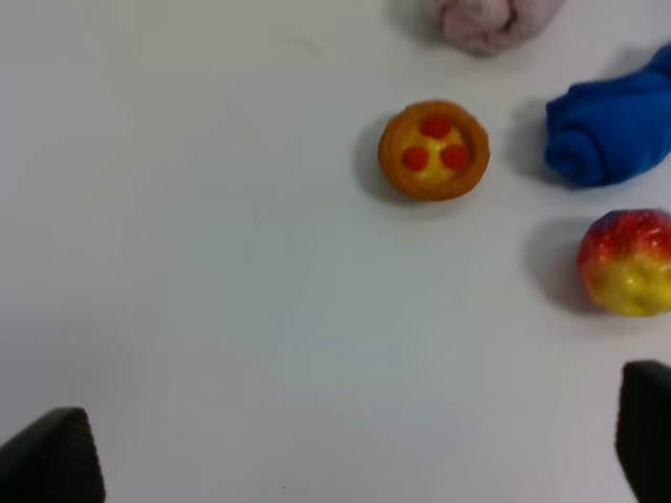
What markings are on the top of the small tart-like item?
It has three red spots on a yellow center.
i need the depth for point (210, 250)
~0.433 m
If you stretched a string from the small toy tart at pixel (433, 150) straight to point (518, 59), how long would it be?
~0.117 m
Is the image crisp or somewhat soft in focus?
The image is somewhat soft and slightly blurry.
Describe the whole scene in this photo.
Four small objects sit on a plain white surface, toward the top and right of the view. They are a pink rolled bundle, a small toy tart, a blue rolled bundle and a rounded red and yellow item. Two dark gripper tips show at the lower left and lower right edges.
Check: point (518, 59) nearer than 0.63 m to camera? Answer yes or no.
Yes
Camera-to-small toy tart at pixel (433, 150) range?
~0.417 m
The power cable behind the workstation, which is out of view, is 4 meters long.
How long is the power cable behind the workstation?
The power cable is 4 meters long.
